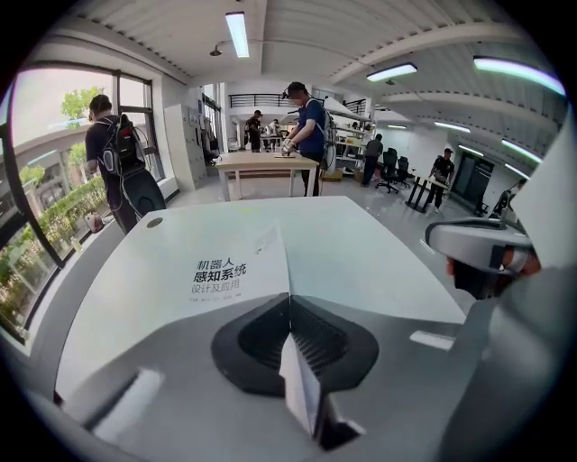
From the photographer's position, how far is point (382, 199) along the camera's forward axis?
8.843 ft

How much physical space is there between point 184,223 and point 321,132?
1.579 m

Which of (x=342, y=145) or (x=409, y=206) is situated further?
(x=342, y=145)

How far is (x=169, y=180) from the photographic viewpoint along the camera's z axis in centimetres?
220.9

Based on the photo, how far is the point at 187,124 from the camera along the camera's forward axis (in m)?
2.004

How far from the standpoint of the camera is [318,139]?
4.439 feet

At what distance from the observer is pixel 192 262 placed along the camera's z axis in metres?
0.228

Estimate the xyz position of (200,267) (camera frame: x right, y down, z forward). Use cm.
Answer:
(-15.7, 7.0, 21.8)

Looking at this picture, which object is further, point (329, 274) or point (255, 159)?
point (255, 159)

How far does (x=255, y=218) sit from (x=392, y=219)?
2563 mm

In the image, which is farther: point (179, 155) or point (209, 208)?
point (179, 155)

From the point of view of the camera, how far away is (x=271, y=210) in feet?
1.338

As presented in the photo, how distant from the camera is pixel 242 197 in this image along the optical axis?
2318 mm

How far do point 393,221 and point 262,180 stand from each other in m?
2.992

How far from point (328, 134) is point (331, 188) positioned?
1.706 m

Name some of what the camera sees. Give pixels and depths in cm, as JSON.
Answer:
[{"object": "wooden table", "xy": [267, 162], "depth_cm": 118.6}]

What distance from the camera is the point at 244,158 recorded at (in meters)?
1.386

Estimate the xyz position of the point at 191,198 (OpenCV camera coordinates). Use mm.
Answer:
(-1907, -614, 2364)
